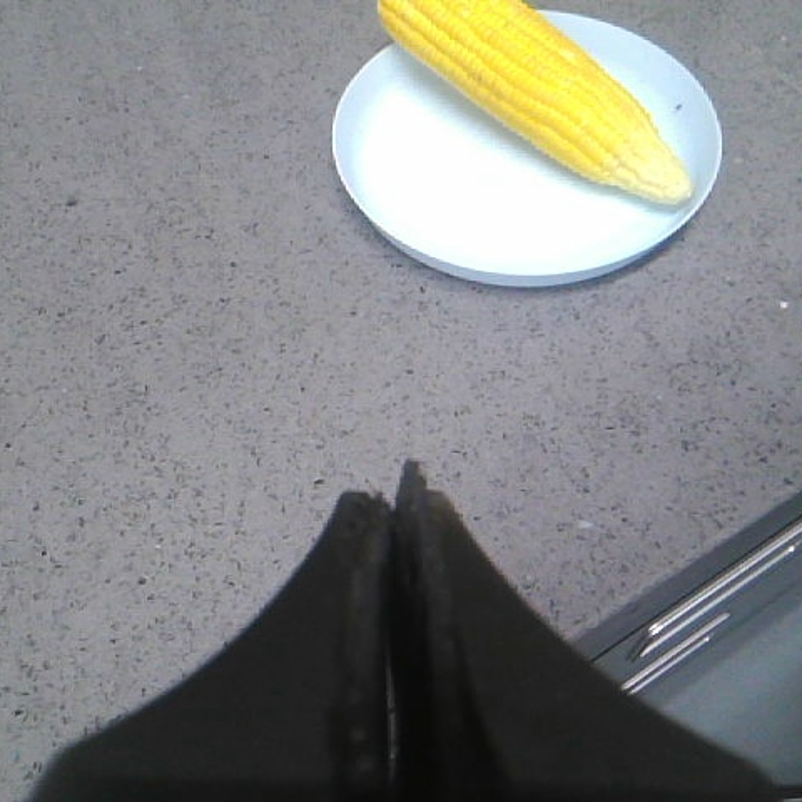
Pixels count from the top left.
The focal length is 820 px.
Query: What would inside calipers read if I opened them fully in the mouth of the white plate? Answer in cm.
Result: About 17.5 centimeters.
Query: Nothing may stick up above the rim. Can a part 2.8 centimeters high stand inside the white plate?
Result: No.
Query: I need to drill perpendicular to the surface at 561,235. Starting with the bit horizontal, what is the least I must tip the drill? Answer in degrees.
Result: About 89 degrees.
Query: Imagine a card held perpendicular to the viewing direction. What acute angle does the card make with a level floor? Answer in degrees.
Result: About 31 degrees.
